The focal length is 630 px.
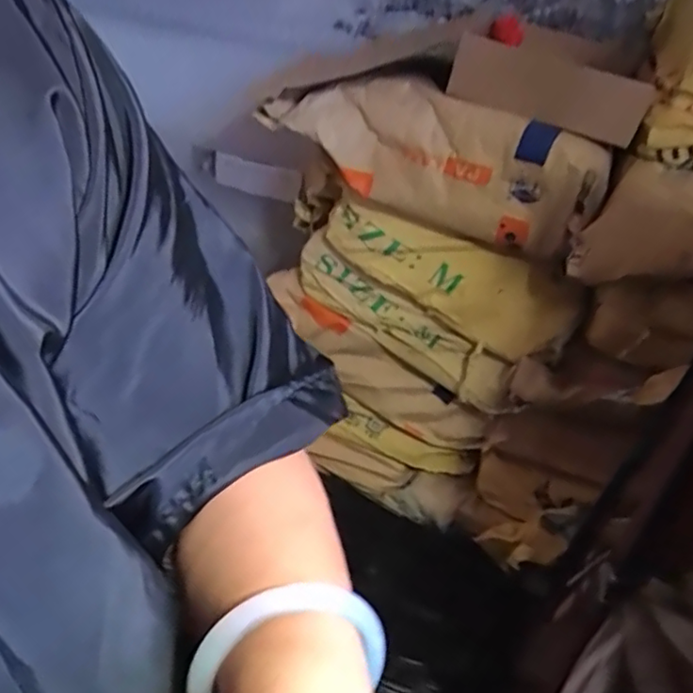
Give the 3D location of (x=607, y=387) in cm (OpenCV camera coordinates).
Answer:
(43.3, 6.8, 104.1)

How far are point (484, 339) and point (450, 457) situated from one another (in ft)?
1.122

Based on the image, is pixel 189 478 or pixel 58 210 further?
pixel 189 478

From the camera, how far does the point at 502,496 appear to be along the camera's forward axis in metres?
1.241

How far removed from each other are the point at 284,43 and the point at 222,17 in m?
0.168

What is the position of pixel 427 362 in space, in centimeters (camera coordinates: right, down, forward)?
(15.1, 3.1, 116.7)

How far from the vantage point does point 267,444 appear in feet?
0.893

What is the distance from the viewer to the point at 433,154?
3.101ft

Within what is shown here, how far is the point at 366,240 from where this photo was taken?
108.6 cm

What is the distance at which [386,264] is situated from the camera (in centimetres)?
109.0

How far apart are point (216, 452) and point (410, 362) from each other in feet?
3.099

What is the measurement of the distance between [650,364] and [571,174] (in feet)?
1.160

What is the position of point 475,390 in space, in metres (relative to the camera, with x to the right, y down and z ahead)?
(0.234, 0.079, 1.136)

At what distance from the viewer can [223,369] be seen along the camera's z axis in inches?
10.85

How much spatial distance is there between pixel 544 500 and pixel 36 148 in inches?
46.62

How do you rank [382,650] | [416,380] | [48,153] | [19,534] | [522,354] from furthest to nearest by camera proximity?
[416,380] → [522,354] → [382,650] → [48,153] → [19,534]

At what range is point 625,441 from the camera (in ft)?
3.571

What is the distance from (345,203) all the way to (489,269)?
292 mm

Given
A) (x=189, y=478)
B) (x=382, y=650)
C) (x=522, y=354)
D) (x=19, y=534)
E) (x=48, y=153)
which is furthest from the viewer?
(x=522, y=354)

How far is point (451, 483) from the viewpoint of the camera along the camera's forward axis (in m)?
1.307

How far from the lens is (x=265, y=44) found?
1.591 metres

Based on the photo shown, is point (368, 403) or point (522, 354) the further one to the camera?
point (368, 403)

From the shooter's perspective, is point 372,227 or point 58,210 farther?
point 372,227
